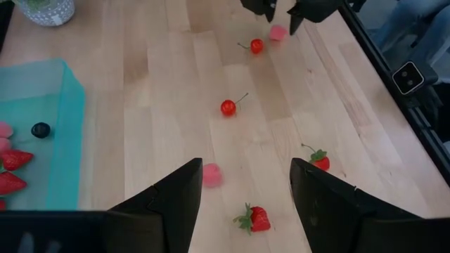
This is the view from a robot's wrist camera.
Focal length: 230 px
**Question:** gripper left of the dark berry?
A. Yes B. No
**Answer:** B. No

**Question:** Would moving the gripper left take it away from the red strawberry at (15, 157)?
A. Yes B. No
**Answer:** B. No

